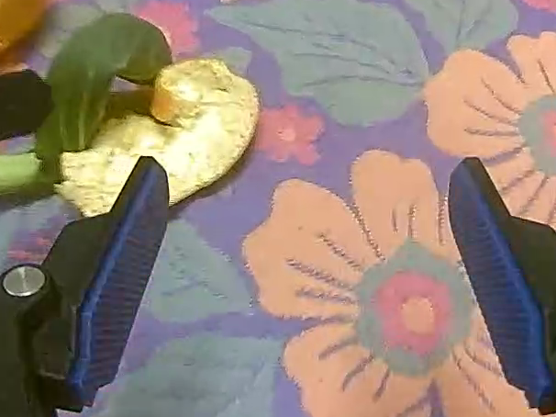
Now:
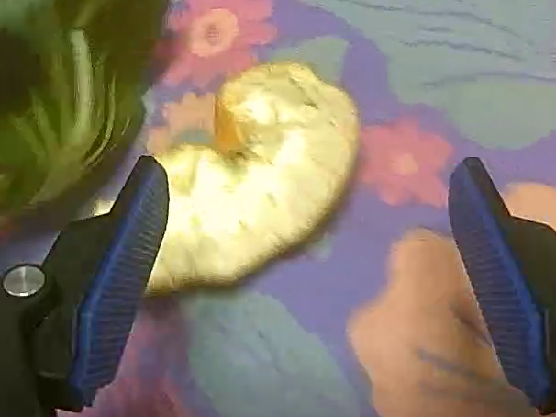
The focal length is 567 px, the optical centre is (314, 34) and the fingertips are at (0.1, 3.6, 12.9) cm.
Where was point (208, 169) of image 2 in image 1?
[145, 134]
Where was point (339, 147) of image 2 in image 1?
[244, 121]
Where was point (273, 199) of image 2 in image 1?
[193, 156]
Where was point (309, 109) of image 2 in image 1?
[223, 94]
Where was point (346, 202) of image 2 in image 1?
[245, 159]
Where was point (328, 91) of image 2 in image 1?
[238, 81]
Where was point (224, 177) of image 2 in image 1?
[156, 140]
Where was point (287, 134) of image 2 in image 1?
[206, 110]
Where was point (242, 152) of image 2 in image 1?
[171, 122]
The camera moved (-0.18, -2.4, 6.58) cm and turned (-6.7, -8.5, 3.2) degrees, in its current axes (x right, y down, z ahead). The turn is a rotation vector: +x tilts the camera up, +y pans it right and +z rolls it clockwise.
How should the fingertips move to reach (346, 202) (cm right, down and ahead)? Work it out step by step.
Same point in image 1: (245, 159)
Lens distortion: small
Corrected for the turn = (245, 159) rotated by (6.7, 8.5, -3.2) degrees = (335, 92)
Disparity in y = 92 - 202 = -110 px
Pixels from centre = 92 - 34 = 58 px
Depth = (focal length * move down - pixels from centre * move ahead) / disparity = (567 * (-2.4) - 58 * 6.58) / (-110) = (-1360.8 - 381.64) / (-110) = -1742.44 / (-110) = 15.8 cm
Right of the camera = (x - centre x) * depth / focal length = (346 - 314) * 15.8 / 567 = 0.9 cm
Down from the camera = (y - centre y) * depth / focal length = (202 - 34) * 15.8 / 567 = 4.7 cm
From the fingertips = (right, down, depth) - fingertips = (0.9, 4.7, 15.8) - (0.1, 3.6, 12.9) = (0.8, 1.1, 2.9) cm
Between the fingers? no
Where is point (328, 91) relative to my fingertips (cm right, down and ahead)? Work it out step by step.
Same point in image 1: (238, 81)
Lens distortion: small
Corrected for the turn = (238, 81) rotated by (6.7, 8.5, -3.2) degrees = (324, 16)
Disparity in y = 16 - 91 = -75 px
Pixels from centre = 16 - 34 = -18 px
Depth = (focal length * move down - pixels from centre * move ahead) / disparity = (567 * (-2.4) - (-18) * 6.58) / (-75) = (-1360.8 - (-118.44)) / (-75) = -1242.36 / (-75) = 16.6 cm
Right of the camera = (x - centre x) * depth / focal length = (328 - 314) * 16.6 / 567 = 0.4 cm
Down from the camera = (y - centre y) * depth / focal length = (91 - 34) * 16.6 / 567 = 1.7 cm
From the fingertips = (right, down, depth) - fingertips = (0.4, 1.7, 16.6) - (0.1, 3.6, 12.9) = (0.3, -1.9, 3.7) cm
Between the fingers? no
